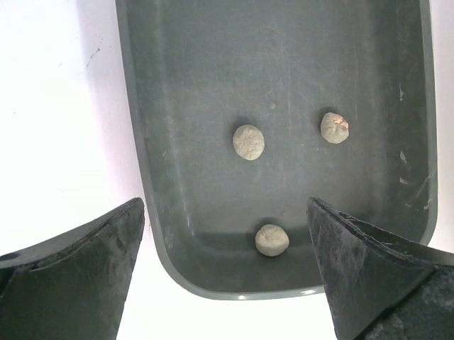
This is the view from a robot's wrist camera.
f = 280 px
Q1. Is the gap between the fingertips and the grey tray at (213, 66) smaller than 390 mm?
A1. yes

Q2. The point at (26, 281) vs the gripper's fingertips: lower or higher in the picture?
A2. lower

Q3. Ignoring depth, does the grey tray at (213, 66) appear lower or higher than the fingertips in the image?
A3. higher

